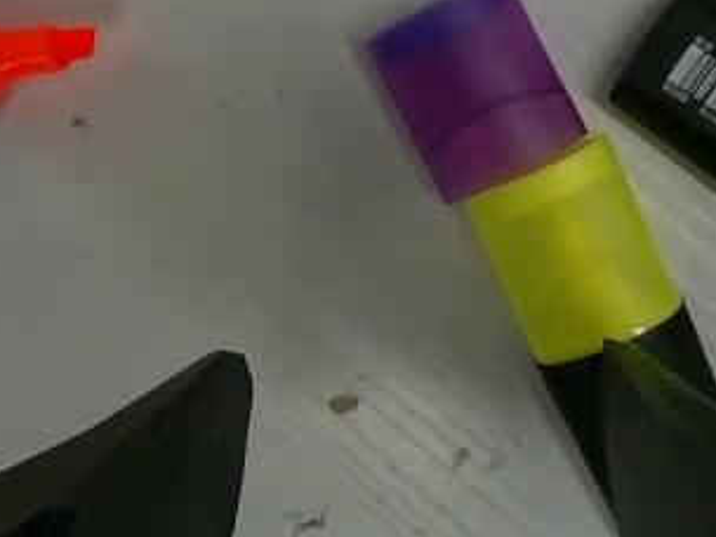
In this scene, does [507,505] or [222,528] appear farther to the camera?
[507,505]

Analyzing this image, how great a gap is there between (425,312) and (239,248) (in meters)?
0.036

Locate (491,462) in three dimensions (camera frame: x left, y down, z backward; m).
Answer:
(-0.025, 0.037, -0.176)

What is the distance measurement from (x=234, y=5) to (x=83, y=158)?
0.130ft

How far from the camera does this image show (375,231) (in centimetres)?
16.8

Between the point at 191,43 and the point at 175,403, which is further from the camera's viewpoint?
the point at 191,43

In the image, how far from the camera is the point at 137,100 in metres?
0.169

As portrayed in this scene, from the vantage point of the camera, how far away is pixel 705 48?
0.139 m

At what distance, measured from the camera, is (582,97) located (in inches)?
6.11

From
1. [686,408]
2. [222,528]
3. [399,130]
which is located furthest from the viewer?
[399,130]

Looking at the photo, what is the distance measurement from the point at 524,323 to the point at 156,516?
0.072 m

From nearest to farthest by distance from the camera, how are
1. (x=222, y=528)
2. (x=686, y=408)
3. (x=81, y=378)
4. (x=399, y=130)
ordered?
(x=686, y=408) < (x=222, y=528) < (x=399, y=130) < (x=81, y=378)

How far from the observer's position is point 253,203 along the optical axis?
0.170m

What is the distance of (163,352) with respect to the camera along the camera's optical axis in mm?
181

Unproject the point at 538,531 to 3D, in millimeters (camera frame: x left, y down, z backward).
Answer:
(-35, 51, -178)

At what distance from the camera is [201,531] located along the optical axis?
0.411 feet

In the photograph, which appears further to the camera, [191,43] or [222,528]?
[191,43]

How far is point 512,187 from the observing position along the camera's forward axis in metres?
0.146

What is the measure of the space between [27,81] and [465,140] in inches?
3.16

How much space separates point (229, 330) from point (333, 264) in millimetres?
24

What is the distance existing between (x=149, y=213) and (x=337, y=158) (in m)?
0.036

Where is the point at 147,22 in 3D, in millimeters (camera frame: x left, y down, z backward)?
(36, -43, -165)

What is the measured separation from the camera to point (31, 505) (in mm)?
90
